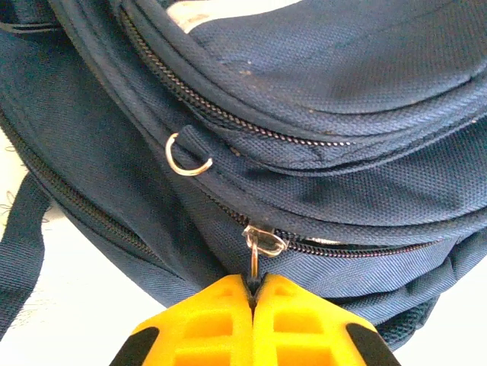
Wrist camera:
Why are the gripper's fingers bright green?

They're yellow, not green.

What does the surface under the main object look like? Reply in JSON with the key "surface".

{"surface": "white or very pale, with a faint pattern in places"}

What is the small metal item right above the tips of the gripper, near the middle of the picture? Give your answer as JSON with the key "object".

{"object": "zipper pull"}

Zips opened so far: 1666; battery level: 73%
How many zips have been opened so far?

So far, 1666 zips have been opened.

Quick check: the dark strap located at (19, 252) or the slider located at (267, 240), which is closer to the claw? Reply in plain English.

The slider, it's closer.

